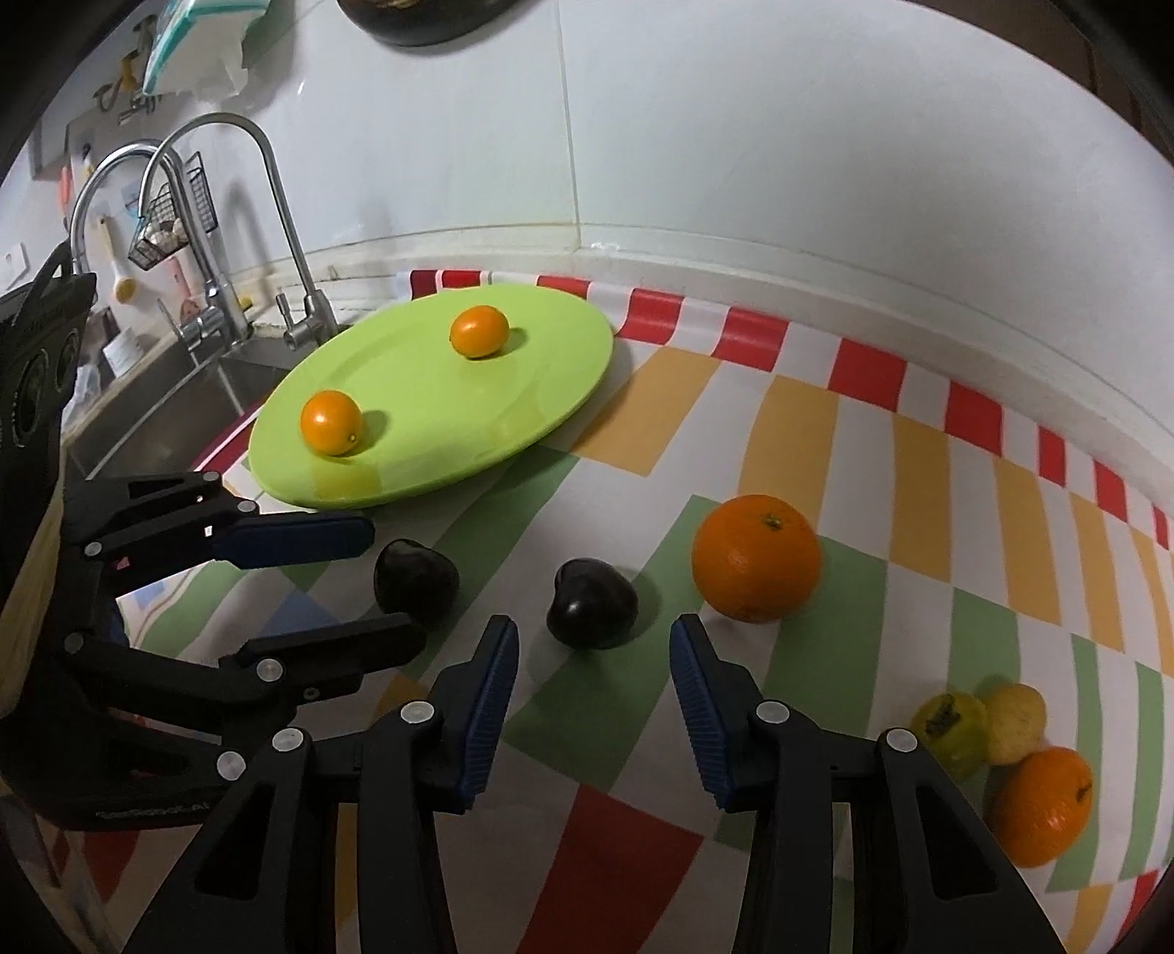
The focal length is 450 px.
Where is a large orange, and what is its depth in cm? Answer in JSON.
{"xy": [756, 557], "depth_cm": 12.3}
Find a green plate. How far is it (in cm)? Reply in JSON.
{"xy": [557, 374], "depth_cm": 22.2}
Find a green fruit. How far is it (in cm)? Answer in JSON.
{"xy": [950, 734], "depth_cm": 8.3}
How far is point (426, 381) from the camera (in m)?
0.25
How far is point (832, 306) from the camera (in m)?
0.22
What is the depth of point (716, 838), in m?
0.09
